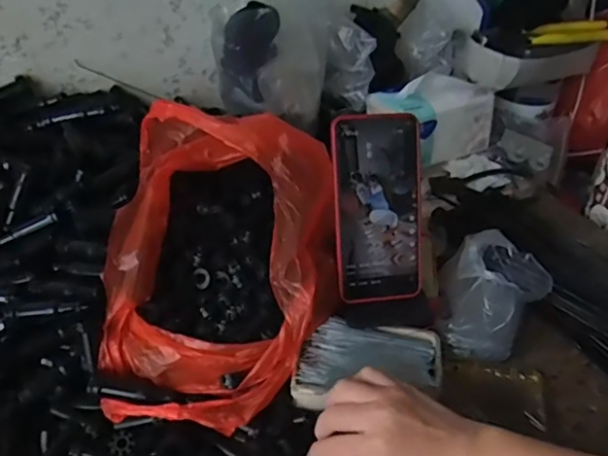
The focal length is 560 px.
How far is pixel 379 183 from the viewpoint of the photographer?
1.622 ft

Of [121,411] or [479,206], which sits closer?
[121,411]

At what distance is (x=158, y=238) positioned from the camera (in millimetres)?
521

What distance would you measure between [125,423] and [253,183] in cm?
26.2

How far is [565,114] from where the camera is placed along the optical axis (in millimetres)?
842

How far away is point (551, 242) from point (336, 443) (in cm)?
37.2

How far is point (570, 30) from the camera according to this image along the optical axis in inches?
30.07

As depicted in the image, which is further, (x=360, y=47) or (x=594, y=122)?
(x=594, y=122)

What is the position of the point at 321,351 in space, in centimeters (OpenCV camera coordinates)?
(1.6, 11.1, 49.8)

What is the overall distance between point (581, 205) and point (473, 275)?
34.6cm

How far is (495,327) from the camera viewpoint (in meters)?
0.48

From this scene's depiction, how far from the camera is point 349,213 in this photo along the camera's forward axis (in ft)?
1.62

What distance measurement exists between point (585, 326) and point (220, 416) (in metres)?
0.36

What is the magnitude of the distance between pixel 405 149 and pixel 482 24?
385 millimetres

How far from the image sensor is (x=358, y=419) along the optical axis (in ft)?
1.29

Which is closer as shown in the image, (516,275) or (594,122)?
(516,275)

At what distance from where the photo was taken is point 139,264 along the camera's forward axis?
0.48 m

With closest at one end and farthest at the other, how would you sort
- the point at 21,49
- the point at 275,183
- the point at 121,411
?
1. the point at 121,411
2. the point at 275,183
3. the point at 21,49

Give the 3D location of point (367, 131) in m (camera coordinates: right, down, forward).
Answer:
(0.055, -0.081, 0.486)

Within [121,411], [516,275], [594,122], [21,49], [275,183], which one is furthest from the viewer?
[594,122]

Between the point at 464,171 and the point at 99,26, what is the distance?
0.47 meters

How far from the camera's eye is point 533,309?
565 millimetres

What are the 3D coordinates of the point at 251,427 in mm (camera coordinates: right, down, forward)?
(-43, 164, 456)
